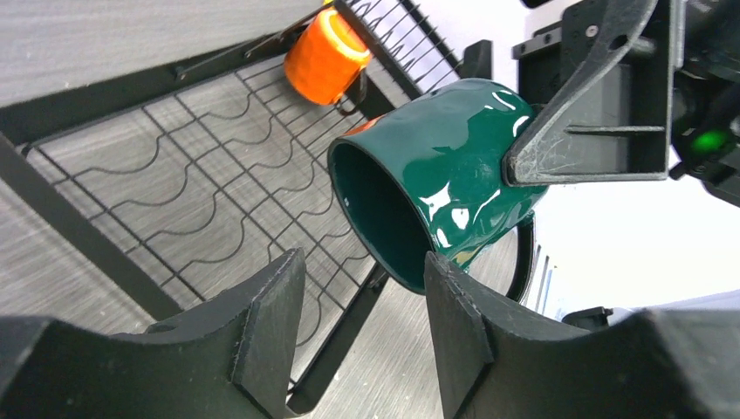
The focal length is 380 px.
Relative to where the hand is now, is the orange mug at (327, 58) left or right? Tell me briefly.
Answer: Left, no doubt.
By how much should the gripper move forward to bring its tips level with the orange mug at (327, 58)? Tell me briefly.
Answer: 353 millimeters.
how far left or right do the fingers have to go to be in line with the dish rack at (162, 161)
Tell me briefly.
Answer: For the dish rack at (162, 161): 183 millimeters left.
What is the distance between the camera and the dish rack at (162, 161)? Tell me briefly.
Answer: Roughly 338 millimeters from the viewpoint.
